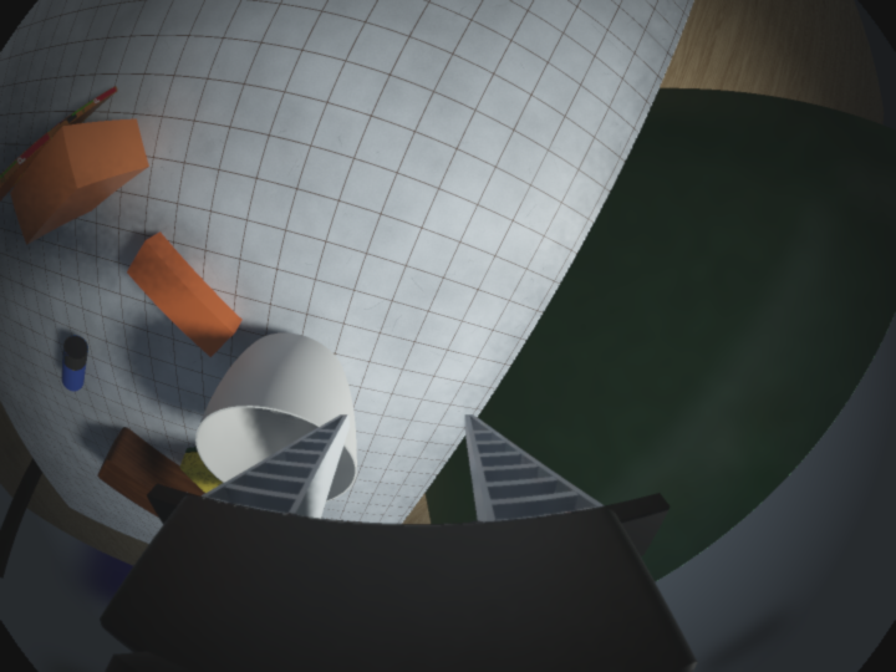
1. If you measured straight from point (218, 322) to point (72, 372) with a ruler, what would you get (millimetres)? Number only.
180
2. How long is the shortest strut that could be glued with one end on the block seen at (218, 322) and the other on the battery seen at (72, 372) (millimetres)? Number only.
115
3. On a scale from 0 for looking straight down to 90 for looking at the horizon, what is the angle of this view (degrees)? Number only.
35
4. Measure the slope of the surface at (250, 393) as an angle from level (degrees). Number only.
90
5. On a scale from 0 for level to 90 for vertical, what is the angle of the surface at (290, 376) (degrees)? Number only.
87
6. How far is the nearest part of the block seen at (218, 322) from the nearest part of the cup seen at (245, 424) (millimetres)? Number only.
13
